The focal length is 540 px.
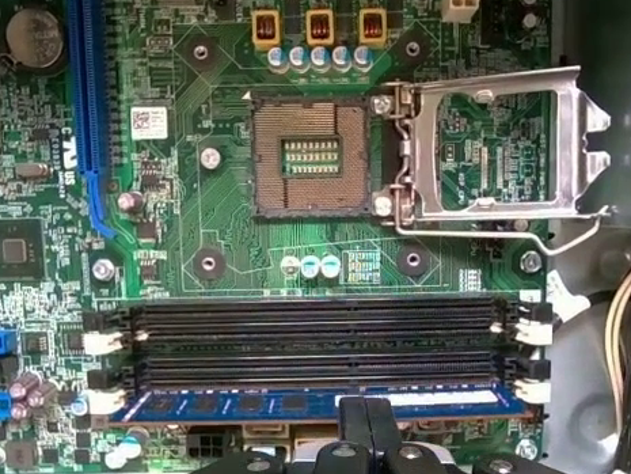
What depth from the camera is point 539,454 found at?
0.657 ft

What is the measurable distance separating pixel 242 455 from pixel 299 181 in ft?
0.349

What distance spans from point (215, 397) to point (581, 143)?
0.149m

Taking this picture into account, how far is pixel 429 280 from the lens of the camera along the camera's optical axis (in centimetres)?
19.7

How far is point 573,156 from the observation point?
0.170 metres

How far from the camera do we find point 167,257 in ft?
0.651

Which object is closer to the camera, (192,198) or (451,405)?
(451,405)

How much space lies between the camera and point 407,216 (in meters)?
0.190

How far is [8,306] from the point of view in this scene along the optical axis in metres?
0.200

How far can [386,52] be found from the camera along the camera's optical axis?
19.3 centimetres

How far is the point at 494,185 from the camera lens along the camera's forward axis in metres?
0.195

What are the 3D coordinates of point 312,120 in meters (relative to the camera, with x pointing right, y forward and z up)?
(-0.001, 0.194, 0.041)

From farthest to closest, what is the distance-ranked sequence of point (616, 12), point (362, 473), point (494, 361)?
point (494, 361), point (616, 12), point (362, 473)

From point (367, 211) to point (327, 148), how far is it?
0.026 metres

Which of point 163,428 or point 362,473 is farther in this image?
point 163,428

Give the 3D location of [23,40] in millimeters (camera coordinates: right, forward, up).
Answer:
(-101, 190, 68)

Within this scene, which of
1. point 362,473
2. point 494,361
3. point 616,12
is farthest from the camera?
point 494,361

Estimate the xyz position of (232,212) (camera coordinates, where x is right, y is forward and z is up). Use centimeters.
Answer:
(-3.0, 19.7, 0.9)

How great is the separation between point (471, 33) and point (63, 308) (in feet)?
0.589

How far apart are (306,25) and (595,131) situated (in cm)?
10.3

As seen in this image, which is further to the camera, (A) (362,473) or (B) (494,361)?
(B) (494,361)

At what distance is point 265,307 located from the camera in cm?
19.4

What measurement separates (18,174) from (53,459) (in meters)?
0.109
